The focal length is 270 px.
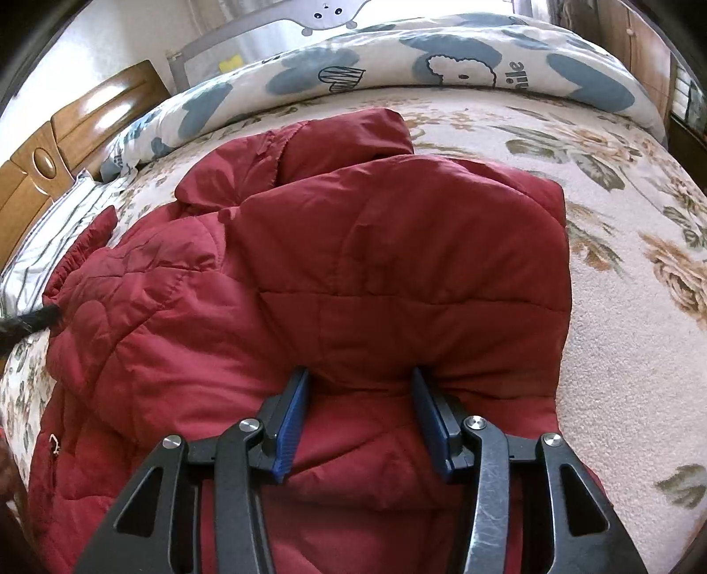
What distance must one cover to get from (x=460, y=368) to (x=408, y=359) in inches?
0.81

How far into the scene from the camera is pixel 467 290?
0.093m

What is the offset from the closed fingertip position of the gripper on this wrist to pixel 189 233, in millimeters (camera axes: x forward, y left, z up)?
(5, 100, 77)

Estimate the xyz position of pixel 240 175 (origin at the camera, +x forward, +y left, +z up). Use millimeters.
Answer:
(215, 109, 118)

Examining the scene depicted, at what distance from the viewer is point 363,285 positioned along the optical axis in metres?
0.104

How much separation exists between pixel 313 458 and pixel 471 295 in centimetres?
8.2

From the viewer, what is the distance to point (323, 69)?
421mm

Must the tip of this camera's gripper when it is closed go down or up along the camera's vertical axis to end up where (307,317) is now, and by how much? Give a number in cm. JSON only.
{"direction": "up", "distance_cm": 3.1}

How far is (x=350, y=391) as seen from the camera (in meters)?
0.108

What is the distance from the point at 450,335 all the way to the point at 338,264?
0.166 feet

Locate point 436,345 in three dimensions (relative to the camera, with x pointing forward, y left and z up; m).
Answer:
(0.097, -0.029, -0.016)

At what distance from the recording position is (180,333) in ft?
0.349

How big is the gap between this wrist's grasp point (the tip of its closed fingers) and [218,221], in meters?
0.120

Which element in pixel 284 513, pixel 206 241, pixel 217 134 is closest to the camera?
pixel 284 513

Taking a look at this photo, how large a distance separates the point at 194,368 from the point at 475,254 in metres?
0.121

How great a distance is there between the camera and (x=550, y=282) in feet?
0.278

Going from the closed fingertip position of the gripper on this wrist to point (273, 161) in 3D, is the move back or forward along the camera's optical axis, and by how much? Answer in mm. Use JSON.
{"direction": "forward", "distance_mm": 72}

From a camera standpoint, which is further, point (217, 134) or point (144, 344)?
point (217, 134)

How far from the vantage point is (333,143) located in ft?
0.623

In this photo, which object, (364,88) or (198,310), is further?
(364,88)

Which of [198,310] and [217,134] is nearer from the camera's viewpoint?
[198,310]

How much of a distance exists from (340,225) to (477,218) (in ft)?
0.173

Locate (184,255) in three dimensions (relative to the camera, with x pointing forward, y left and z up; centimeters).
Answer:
(12.4, 9.4, 2.5)

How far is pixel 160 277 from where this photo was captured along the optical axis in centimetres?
11.9

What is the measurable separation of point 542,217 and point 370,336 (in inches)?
3.32

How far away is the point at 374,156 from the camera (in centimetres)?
19.1

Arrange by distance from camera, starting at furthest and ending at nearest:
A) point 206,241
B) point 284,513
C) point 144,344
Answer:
point 206,241 > point 144,344 > point 284,513
